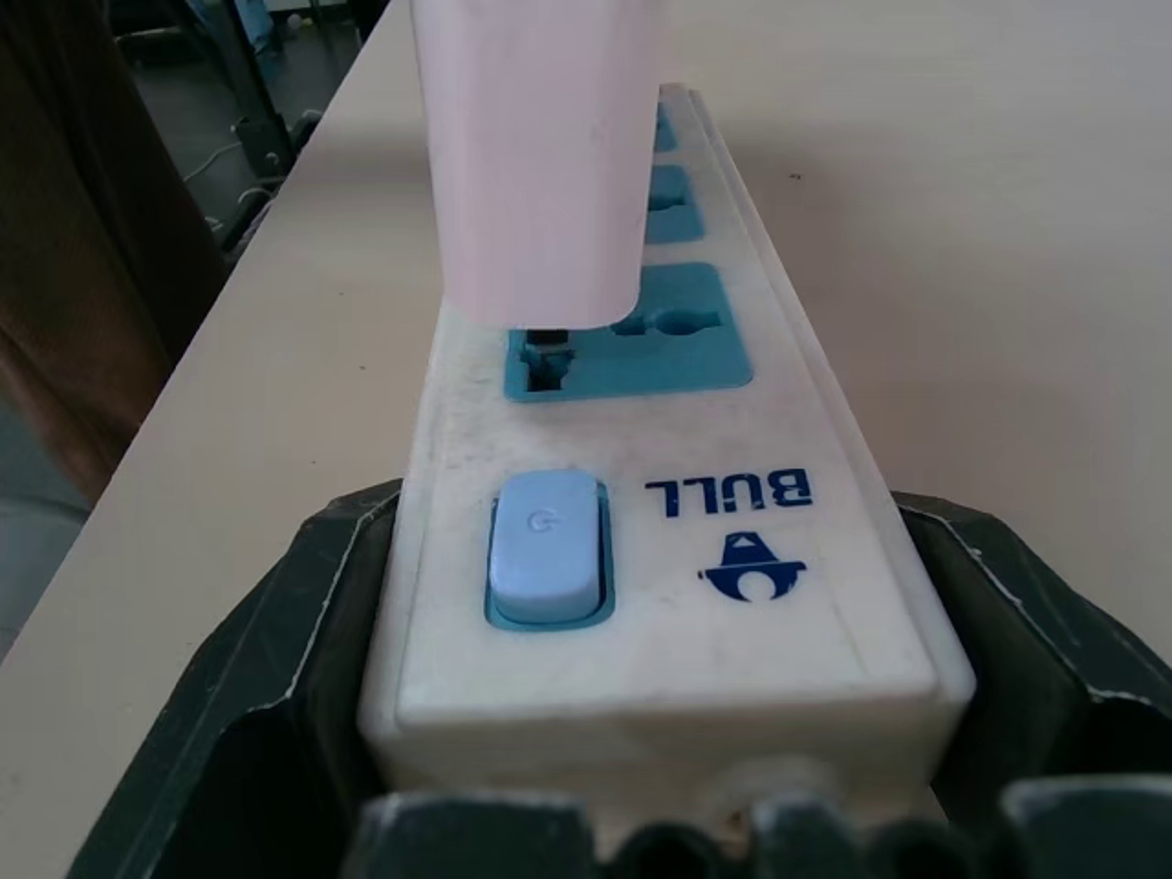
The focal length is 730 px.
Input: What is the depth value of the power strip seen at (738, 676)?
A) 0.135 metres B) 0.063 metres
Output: B) 0.063 metres
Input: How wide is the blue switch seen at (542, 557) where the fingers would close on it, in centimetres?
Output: 1.0 centimetres.
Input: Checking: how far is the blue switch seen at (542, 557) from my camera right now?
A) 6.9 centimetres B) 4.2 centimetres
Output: A) 6.9 centimetres
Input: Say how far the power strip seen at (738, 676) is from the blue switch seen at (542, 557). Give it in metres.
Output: 0.021 metres.
